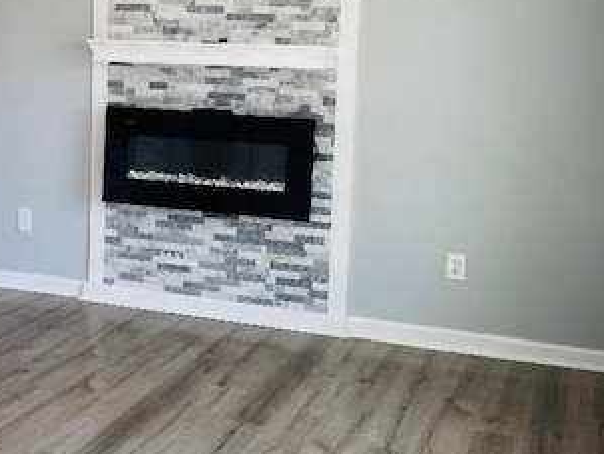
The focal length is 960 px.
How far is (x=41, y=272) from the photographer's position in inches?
197

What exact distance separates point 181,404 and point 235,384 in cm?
31

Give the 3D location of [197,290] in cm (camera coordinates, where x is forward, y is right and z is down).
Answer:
(475, -52, 31)

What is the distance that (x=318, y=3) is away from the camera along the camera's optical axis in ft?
14.3

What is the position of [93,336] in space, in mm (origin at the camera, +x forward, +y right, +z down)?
(4365, -950, 498)

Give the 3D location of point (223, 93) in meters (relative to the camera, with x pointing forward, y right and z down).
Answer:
(4.53, -0.37, -0.63)

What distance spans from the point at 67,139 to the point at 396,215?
171cm

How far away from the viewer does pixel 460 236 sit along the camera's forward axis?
4.36 meters

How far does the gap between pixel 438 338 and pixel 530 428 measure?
0.91 meters

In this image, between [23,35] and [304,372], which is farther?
[23,35]

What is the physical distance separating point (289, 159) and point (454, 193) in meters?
0.75

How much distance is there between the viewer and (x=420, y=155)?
4.35 meters

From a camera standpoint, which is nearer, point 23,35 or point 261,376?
point 261,376

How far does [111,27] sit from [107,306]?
140cm

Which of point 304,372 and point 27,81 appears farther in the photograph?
point 27,81

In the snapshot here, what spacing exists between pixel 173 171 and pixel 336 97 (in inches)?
34.4

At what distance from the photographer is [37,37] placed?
4.79 m

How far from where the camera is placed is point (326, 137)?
4447 millimetres

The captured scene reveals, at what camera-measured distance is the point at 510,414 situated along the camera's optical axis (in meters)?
3.72

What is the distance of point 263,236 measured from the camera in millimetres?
4606

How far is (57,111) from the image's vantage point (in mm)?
4816
